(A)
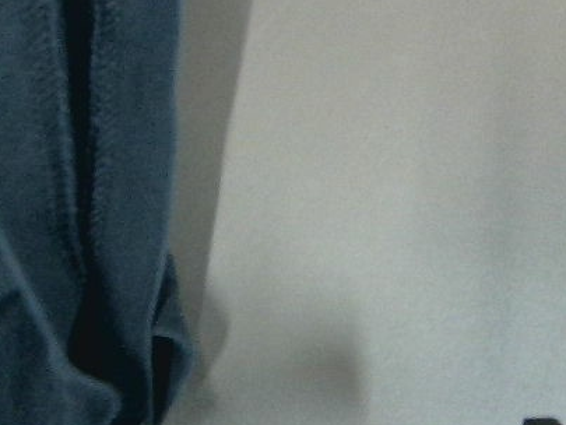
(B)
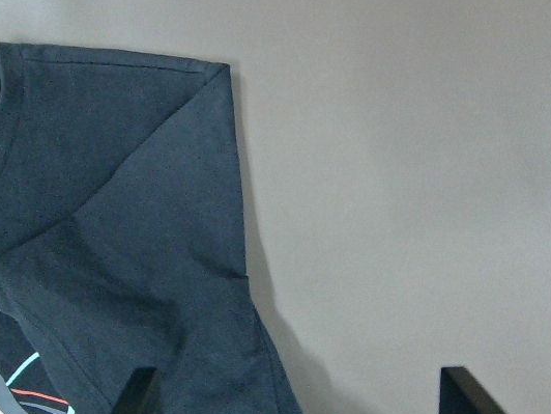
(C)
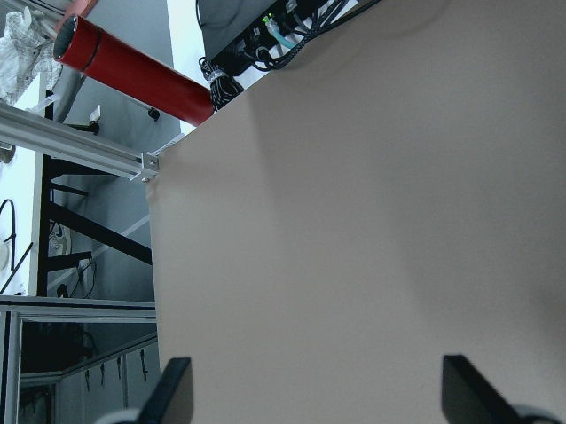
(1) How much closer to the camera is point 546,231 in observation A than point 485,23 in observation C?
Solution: 13.0 cm
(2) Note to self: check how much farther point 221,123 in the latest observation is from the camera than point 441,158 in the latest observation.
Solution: 22.7 cm
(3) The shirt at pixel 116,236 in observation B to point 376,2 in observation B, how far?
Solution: 22.1 cm
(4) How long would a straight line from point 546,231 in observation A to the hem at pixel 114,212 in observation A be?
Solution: 12.1 cm
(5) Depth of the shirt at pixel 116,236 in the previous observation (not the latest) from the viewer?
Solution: 31.4 cm
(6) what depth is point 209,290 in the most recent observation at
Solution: 47.5 cm
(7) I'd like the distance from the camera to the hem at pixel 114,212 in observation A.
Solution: 15.8 cm
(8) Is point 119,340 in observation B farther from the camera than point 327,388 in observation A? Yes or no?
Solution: Yes
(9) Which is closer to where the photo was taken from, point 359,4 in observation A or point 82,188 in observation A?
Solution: Point 82,188 in observation A
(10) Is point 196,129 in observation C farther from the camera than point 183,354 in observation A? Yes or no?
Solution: Yes
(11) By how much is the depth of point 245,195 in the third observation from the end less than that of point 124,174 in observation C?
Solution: 43.4 cm
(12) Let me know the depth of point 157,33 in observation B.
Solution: 31.5 cm
